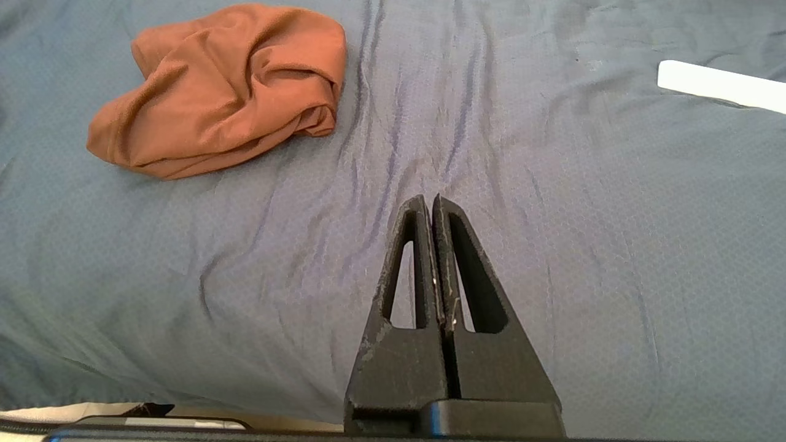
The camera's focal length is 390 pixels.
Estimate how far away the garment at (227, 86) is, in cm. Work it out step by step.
Real size ≈ 28.1 cm
Endpoints: (89, 124), (346, 55)
Apparent size = √((346 - 89)² + (124 - 55)²) = 266 px
Depth = focal length × real size / apparent size = 390 × 28.1 / 266 = 41.2 cm
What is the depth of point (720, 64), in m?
0.495
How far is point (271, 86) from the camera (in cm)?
41.1
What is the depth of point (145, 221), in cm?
37.9
